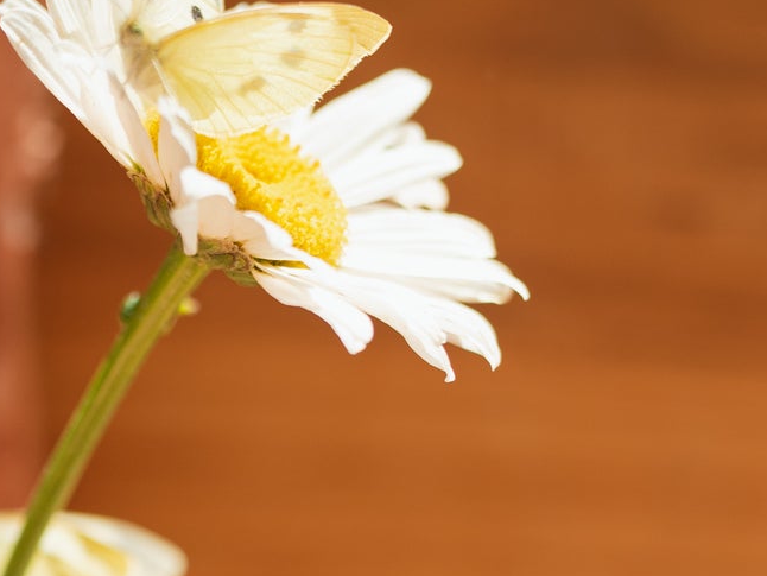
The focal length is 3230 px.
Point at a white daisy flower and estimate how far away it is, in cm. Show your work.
Position in the image: (278, 182)
Opposite edges: (7, 1), (495, 335)
Size in pixels = sqrt((495 - 7)^2 + (335 - 1)^2) = 591 px
Actual size ≈ 6.6 cm
Distance = focal length * actual size / size in pixels = 3230 * 6.6 / 591 = 36.1 cm
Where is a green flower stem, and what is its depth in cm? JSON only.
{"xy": [73, 464], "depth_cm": 38.3}
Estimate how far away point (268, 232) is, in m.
0.35
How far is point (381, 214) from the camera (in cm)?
37.2
